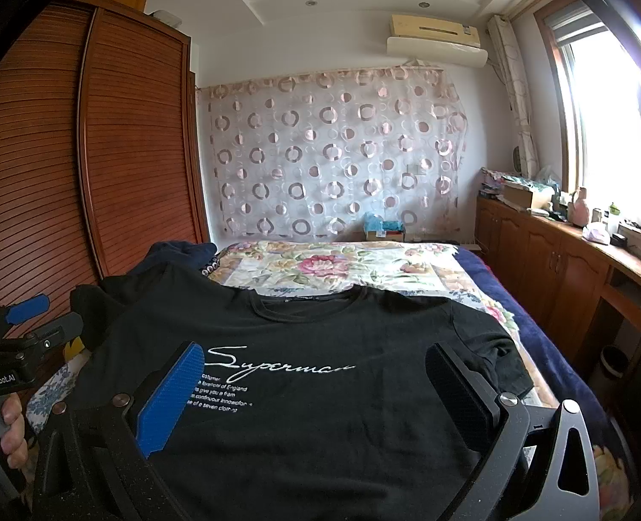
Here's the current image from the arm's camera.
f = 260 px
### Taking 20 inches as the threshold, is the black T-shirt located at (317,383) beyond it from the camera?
No

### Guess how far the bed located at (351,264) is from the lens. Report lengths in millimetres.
The camera is 1308 millimetres from the bed located at (351,264).

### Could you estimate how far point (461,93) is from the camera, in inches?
64.2 inches.

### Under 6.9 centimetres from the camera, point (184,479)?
No

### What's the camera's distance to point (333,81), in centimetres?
Looks like 174.7 centimetres.

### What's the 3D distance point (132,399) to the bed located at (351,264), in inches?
roughly 49.9 inches

